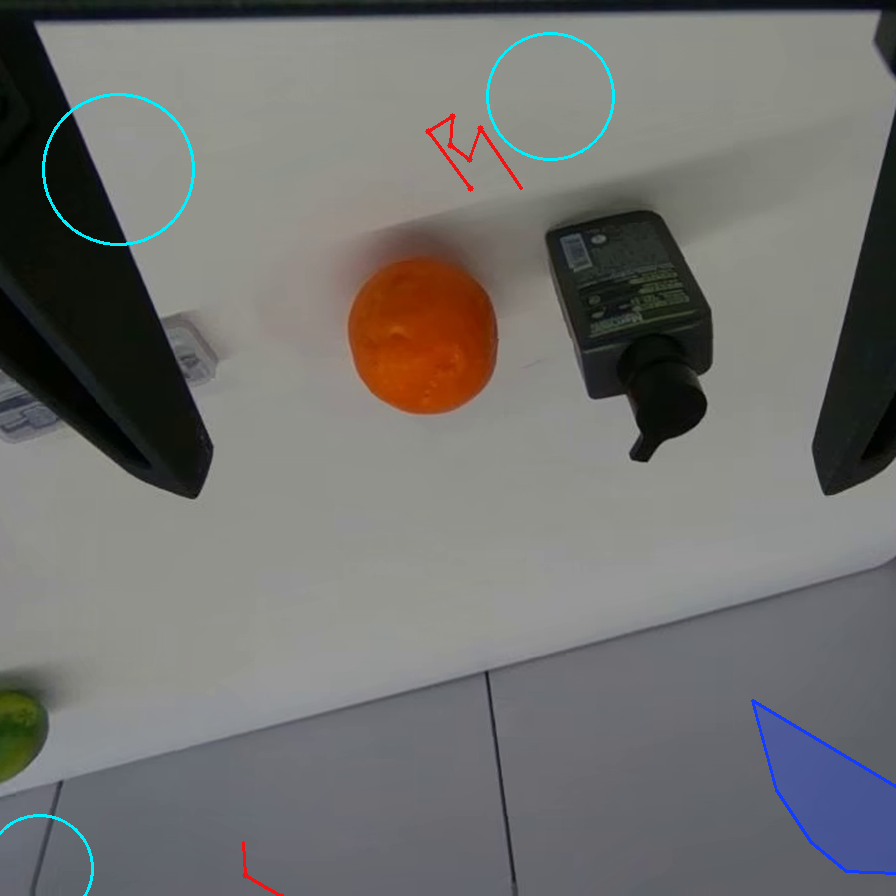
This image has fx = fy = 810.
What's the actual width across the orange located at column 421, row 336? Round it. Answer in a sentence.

To grasp the orange located at column 421, row 336, the gripper must open about 3 in.

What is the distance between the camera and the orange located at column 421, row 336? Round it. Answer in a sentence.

The distance between the lens and the orange located at column 421, row 336 is 15 in.

